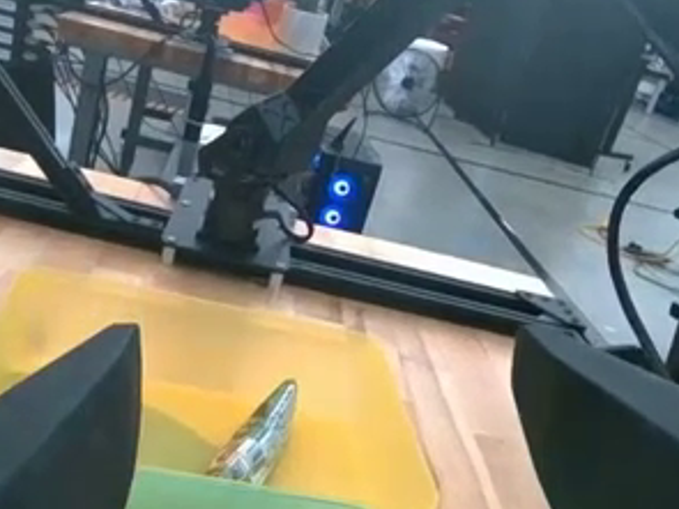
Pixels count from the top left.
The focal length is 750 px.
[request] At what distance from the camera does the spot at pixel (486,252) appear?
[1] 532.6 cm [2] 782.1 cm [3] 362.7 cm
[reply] 3
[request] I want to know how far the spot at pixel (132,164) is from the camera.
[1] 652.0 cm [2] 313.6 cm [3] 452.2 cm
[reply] 2
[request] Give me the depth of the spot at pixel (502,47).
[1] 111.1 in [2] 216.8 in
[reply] 2
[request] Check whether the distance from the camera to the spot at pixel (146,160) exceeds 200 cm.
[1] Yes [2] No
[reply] 1
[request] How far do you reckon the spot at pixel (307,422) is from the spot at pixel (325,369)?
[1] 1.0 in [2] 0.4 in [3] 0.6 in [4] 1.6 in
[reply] 4
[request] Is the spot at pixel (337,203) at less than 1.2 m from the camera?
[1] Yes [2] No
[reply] 2
